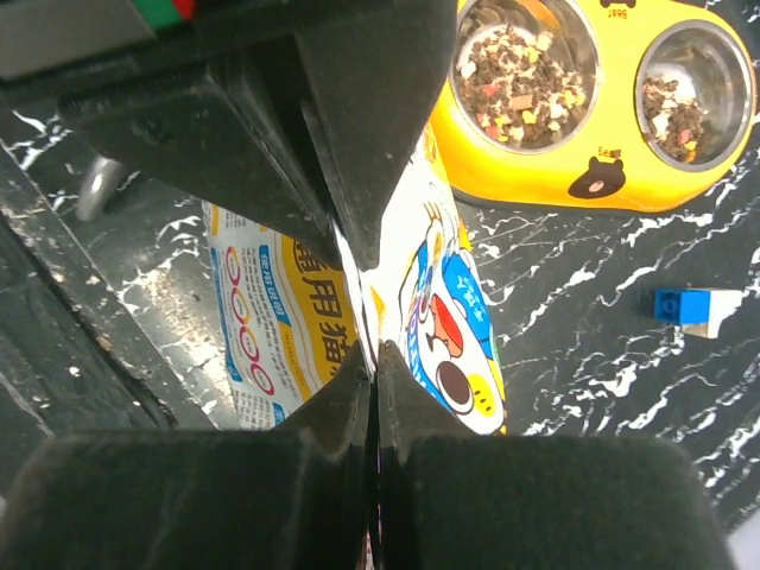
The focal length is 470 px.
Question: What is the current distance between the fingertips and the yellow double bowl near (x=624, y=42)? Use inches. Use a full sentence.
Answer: The distance from the fingertips to the yellow double bowl is 15.8 inches.

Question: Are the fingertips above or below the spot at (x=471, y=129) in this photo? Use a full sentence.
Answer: The fingertips appear below the spot at (x=471, y=129) in the photo.

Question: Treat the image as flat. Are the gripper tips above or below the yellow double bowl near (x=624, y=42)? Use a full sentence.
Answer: In the image, the gripper tips are below the yellow double bowl near (x=624, y=42).

